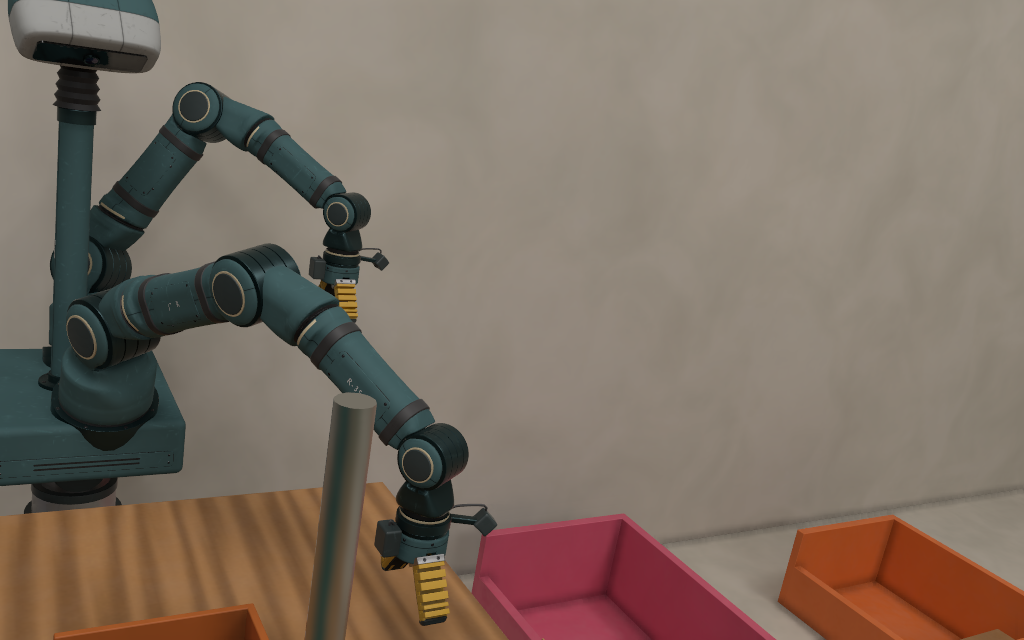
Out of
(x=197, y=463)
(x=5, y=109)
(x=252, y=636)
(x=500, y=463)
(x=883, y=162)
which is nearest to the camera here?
(x=252, y=636)

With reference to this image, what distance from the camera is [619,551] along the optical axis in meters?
2.848

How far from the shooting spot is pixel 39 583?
47.83 inches

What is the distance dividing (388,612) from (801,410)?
2582mm

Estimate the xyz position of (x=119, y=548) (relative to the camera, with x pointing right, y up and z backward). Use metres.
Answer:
(-0.579, -0.337, -1.324)

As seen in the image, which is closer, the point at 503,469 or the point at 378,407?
the point at 378,407

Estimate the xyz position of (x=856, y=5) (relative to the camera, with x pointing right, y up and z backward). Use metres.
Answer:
(1.147, 1.048, -2.988)

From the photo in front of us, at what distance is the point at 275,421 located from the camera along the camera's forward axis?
2.432 meters

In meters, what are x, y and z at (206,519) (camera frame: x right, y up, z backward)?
(-0.491, -0.320, -1.441)

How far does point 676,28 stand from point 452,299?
1047 millimetres

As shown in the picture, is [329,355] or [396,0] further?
[396,0]

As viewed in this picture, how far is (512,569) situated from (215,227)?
1.305m

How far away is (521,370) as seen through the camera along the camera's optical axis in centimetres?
278.3

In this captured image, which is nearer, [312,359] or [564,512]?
[312,359]

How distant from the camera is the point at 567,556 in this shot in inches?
109.13

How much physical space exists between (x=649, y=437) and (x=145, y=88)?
1962 mm

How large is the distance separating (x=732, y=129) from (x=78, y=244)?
6.761ft

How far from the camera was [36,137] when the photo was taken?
1948 mm

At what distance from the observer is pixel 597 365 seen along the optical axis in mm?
2927

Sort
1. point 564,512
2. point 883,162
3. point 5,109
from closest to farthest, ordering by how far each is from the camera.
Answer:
point 5,109 < point 564,512 < point 883,162

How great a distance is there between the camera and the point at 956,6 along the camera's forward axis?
3224 millimetres

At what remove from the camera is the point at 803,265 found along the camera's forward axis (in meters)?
3.256

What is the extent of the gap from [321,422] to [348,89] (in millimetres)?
908
